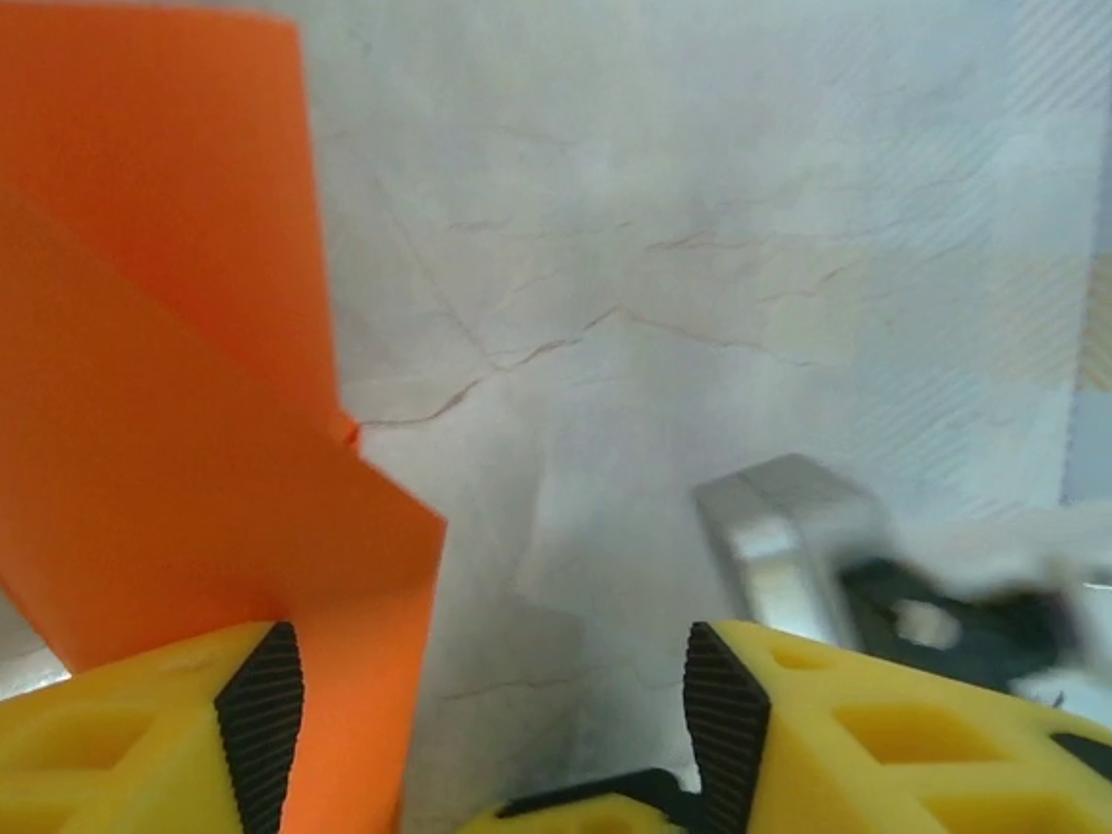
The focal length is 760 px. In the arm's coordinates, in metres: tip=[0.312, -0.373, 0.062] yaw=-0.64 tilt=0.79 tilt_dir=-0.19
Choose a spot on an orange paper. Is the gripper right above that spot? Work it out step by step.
Orange paper: at (112, 392)
Spot straight below the gripper: (384, 600)
Offset right in the picture ≈ -0.032 m
Offset up in the picture ≈ 0.033 m
Picture right, in the arm's axes = (cos(yaw), sin(yaw)) = (cos(-0.64), sin(-0.64)) = (0.802, -0.597)
Picture up, in the arm's axes = (-sin(yaw), cos(yaw)) = (0.597, 0.802)
Move = offset right × picture right + offset up × picture up = -0.032 × (0.802, -0.597) + 0.033 × (0.597, 0.802) = (-0.006, 0.046) m
Goal = tip + move = (0.312, -0.373) + (-0.006, 0.046) = (0.306, -0.327) m
Length of the move = √((-0.006)² + 0.046²) = 0.046 m
Lined up (within 0.02 m)? 0.046 ≥ 0.02, so no
